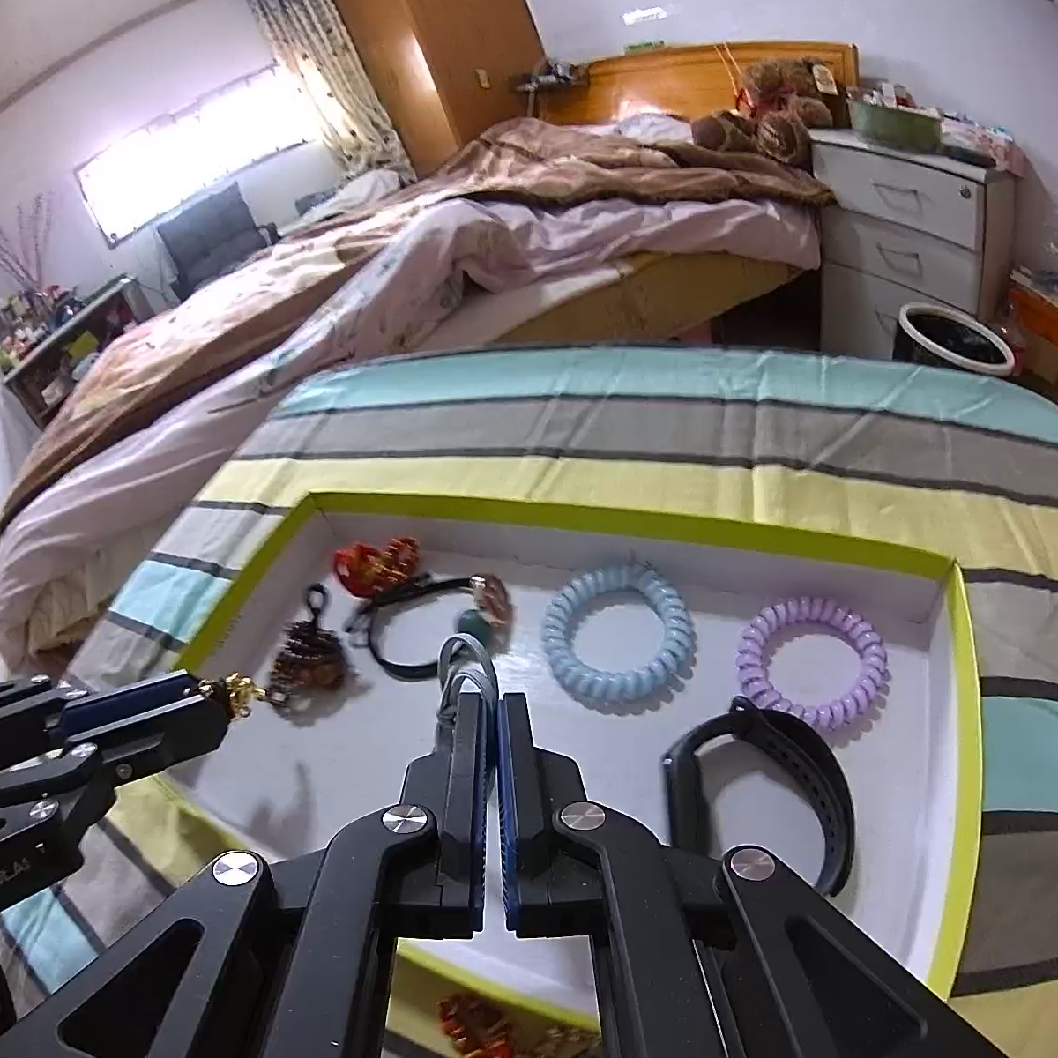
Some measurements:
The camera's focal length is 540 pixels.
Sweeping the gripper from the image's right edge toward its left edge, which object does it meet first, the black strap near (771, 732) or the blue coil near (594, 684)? the black strap
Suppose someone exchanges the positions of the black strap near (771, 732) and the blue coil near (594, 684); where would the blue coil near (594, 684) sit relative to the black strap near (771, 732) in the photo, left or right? right
